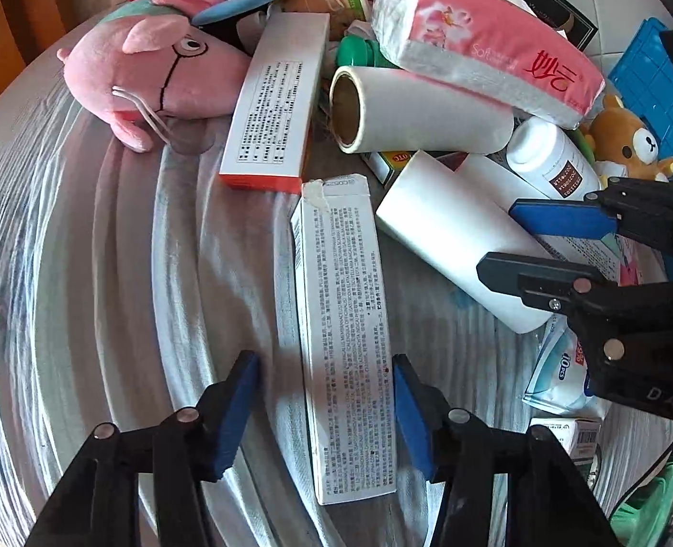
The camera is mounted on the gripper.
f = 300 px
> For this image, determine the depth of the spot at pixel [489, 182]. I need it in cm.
~14.9 centimetres
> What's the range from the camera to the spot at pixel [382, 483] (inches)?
~3.9 inches
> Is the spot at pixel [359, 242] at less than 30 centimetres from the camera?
yes
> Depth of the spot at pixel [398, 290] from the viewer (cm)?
~13.8 centimetres
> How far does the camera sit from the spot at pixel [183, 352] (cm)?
~10.7 centimetres
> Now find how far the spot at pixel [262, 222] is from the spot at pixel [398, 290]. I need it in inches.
~2.9 inches
